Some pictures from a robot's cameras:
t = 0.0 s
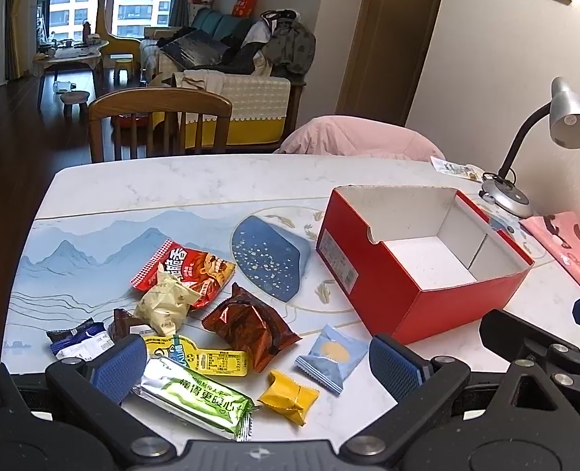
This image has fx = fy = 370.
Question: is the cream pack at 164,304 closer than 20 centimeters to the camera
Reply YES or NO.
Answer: NO

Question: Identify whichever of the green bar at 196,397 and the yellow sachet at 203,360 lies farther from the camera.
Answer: Of the green bar at 196,397 and the yellow sachet at 203,360, the more remote from the camera is the yellow sachet.

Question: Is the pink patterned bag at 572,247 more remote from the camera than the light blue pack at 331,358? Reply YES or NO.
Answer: YES

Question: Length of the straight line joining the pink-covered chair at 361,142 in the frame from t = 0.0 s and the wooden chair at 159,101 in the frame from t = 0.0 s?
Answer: Taking depth into account, the pink-covered chair at 361,142 in the frame from t = 0.0 s and the wooden chair at 159,101 in the frame from t = 0.0 s are 61.8 centimeters apart.

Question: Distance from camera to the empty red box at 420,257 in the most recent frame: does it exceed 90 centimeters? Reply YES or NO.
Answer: NO

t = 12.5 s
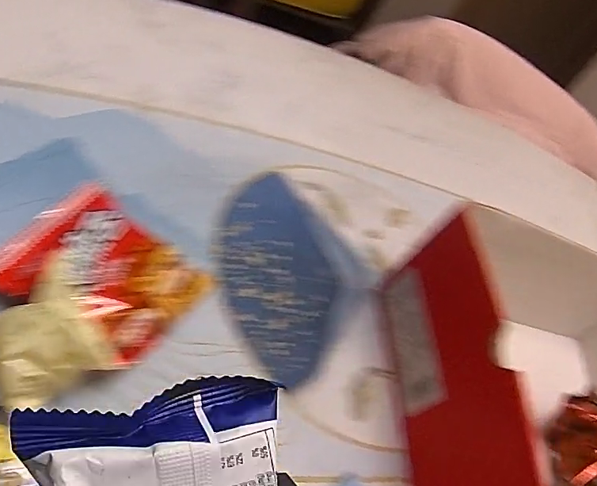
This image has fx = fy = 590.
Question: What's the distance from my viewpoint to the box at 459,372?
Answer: Measured from the camera, the box at 459,372 is 35.2 centimeters away.

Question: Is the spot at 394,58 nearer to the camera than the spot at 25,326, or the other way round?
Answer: Between the spot at 394,58 and the spot at 25,326, the nearer to the camera turns out to be the spot at 25,326.

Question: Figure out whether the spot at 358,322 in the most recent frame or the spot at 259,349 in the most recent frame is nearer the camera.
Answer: Comparing how far the spot at 259,349 in the most recent frame and the spot at 358,322 in the most recent frame are from the camera, the nearer is the spot at 259,349 in the most recent frame.

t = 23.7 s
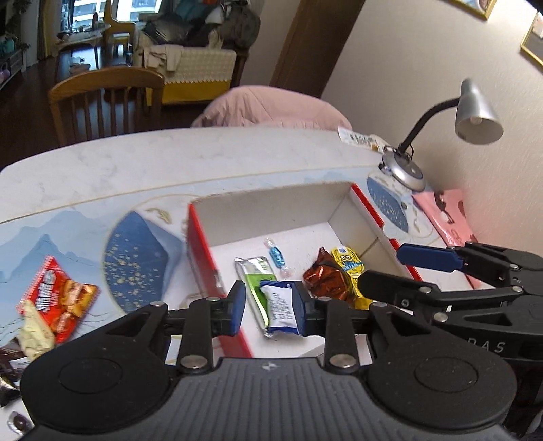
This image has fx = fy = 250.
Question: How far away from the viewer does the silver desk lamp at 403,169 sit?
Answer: From the lens, the silver desk lamp at 403,169 is about 70.8 centimeters away.

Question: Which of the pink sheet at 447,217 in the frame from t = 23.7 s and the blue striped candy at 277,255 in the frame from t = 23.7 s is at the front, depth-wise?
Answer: Looking at the pink sheet at 447,217 in the frame from t = 23.7 s and the blue striped candy at 277,255 in the frame from t = 23.7 s, the camera sits closer to the blue striped candy.

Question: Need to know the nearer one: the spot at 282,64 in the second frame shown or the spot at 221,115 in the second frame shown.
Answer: Of the spot at 221,115 in the second frame shown and the spot at 282,64 in the second frame shown, the one nearer the lens is the spot at 221,115 in the second frame shown.

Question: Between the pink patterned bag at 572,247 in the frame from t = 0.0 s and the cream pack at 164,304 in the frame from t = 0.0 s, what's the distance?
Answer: Between the pink patterned bag at 572,247 in the frame from t = 0.0 s and the cream pack at 164,304 in the frame from t = 0.0 s, the distance is 103.0 centimeters.

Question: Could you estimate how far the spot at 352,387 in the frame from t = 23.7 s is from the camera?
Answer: In camera coordinates, the spot at 352,387 in the frame from t = 23.7 s has a depth of 4.9 centimeters.

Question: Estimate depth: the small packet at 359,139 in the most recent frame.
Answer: The small packet at 359,139 in the most recent frame sits 77.4 centimeters from the camera.

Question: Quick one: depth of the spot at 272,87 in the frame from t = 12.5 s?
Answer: The camera's distance to the spot at 272,87 in the frame from t = 12.5 s comes out to 55.4 centimeters.

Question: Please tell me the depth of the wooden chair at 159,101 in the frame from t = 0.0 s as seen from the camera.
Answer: The z-distance from the camera to the wooden chair at 159,101 in the frame from t = 0.0 s is 101.6 centimeters.

